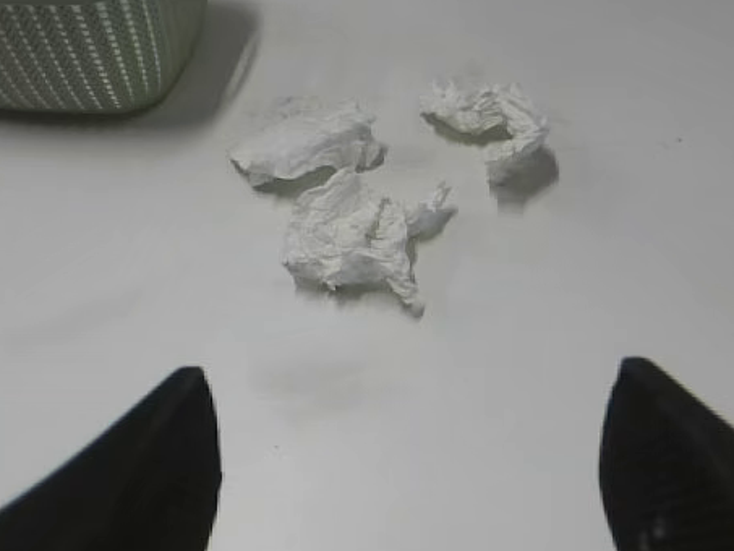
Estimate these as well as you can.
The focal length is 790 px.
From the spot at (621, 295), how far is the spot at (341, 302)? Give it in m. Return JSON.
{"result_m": 0.132}
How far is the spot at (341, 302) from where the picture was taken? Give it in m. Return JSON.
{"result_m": 0.375}
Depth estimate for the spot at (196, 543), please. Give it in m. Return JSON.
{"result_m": 0.113}
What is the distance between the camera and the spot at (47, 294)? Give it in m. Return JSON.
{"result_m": 0.390}
